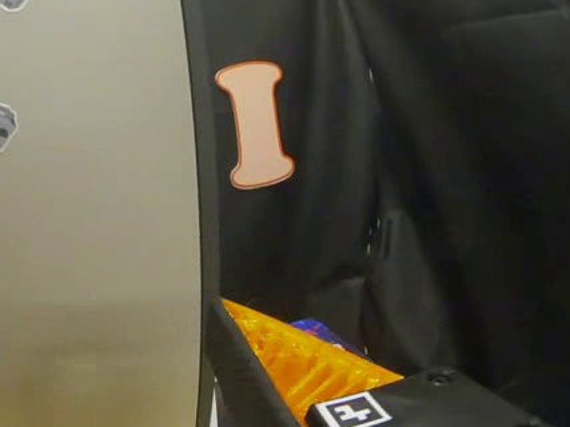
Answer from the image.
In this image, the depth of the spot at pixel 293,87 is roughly 34.5 in.
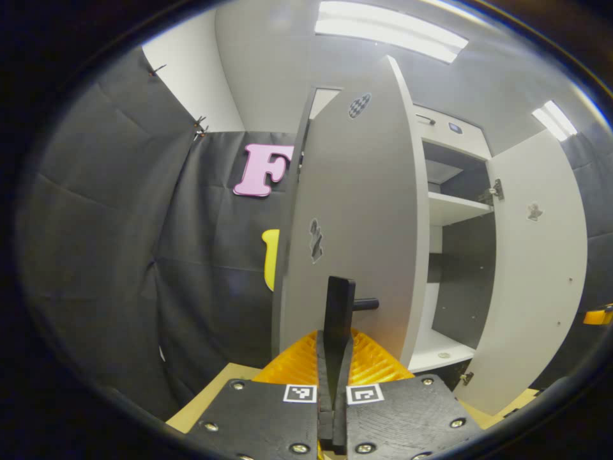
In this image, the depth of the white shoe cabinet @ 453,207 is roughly 8.4 in.
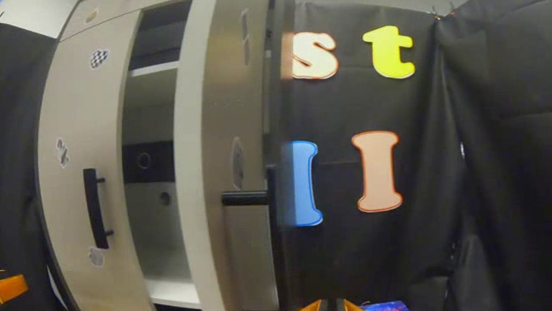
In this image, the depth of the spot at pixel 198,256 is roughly 4.8 in.
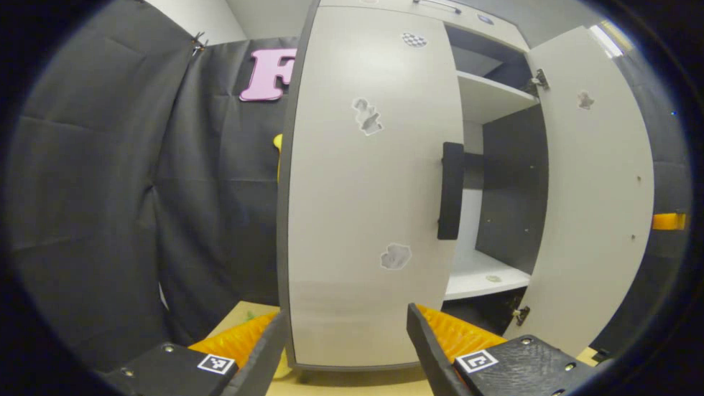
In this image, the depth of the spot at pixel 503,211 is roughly 10.8 in.
